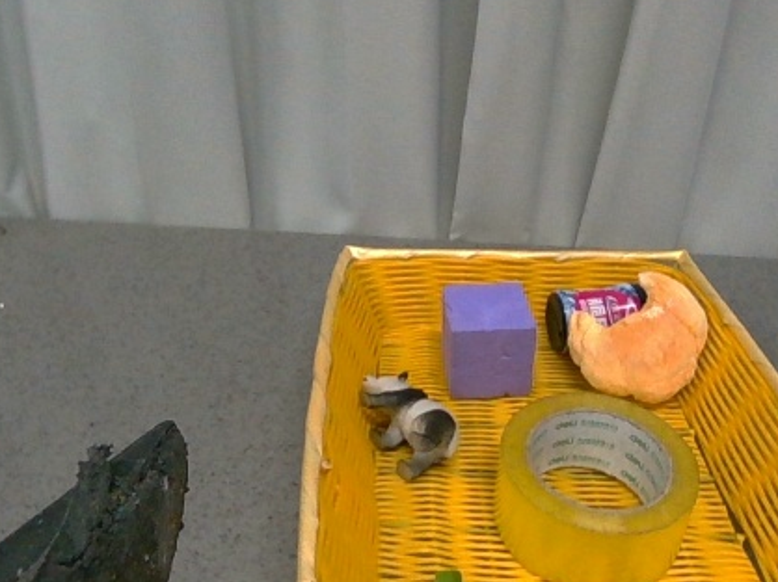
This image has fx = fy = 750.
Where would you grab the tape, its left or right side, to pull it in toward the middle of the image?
left

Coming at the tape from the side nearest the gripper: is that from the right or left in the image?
left

